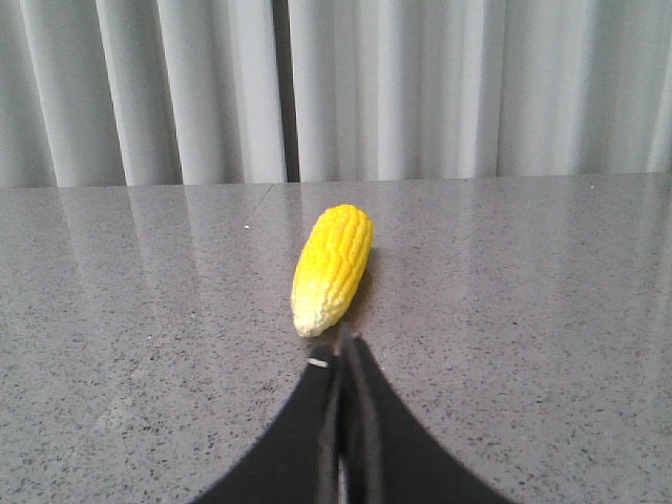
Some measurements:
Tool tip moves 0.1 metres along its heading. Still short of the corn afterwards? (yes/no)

yes

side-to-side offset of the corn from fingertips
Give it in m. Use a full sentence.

The lateral offset of the corn from the gripper fingertips is 0.004 metres left.

